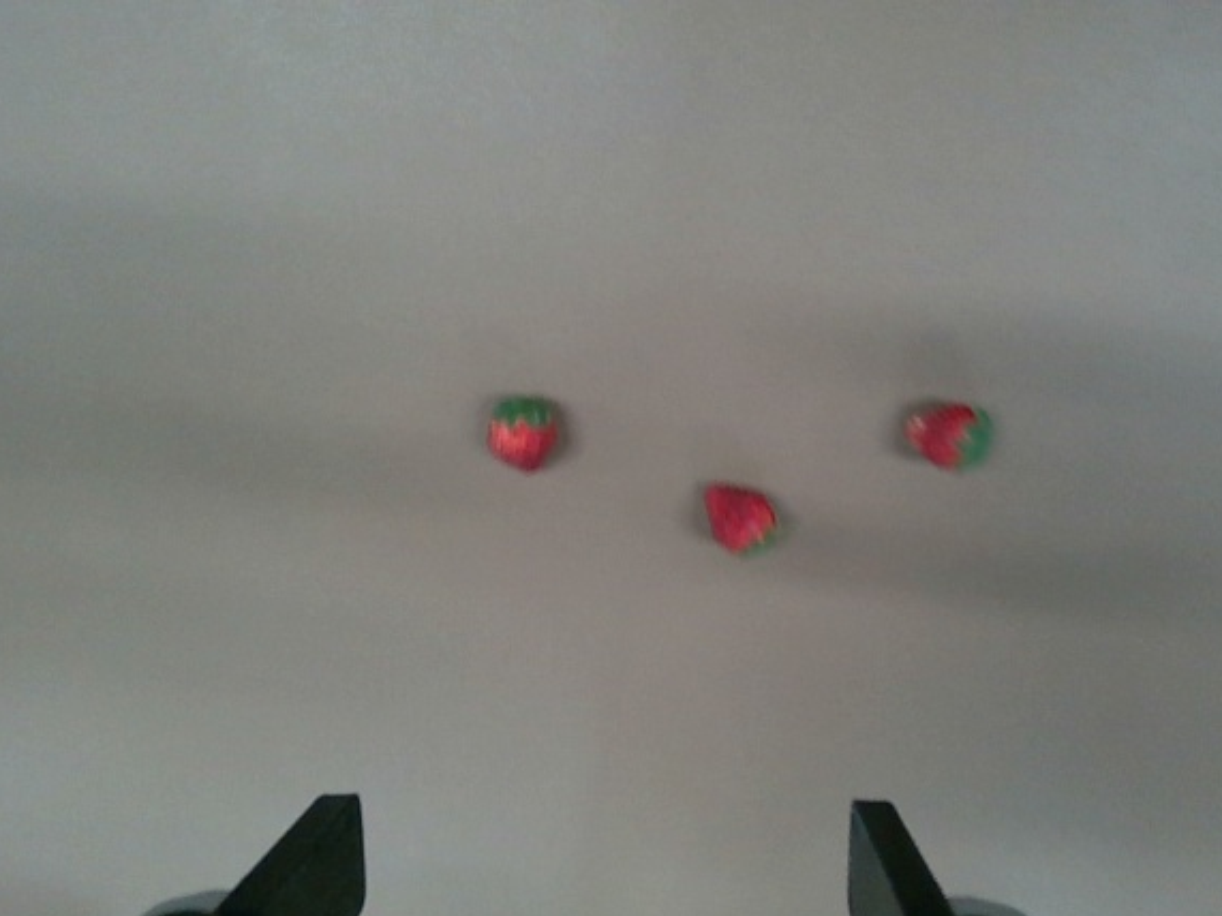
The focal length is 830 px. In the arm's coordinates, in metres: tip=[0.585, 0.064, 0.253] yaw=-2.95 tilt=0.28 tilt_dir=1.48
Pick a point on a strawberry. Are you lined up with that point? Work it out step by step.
Strawberry: pixel (741, 514)
Spot straight below the gripper: (682, 440)
Error right in the picture ≈ 0.029 m
Error up in the picture ≈ -0.029 m
Picture right, in the arm's axes = (cos(yaw), sin(yaw)) = (cos(-2.95), sin(-2.95)) = (-0.982, -0.190)
Picture up, in the arm's axes = (-sin(yaw), cos(yaw)) = (0.190, -0.982)
Move = error right · picture right + error up · picture up = 0.029 · (-0.982, -0.190) + (-0.029) · (0.190, -0.982) = (-0.034, 0.023) m
Target = tip + move = (0.585, 0.064) + (-0.034, 0.023) = (0.551, 0.087) m
Length of the move = √((-0.034)² + 0.023²) = 0.041 m
Lined up (within 0.02 m)? 0.041 ≥ 0.02, so no
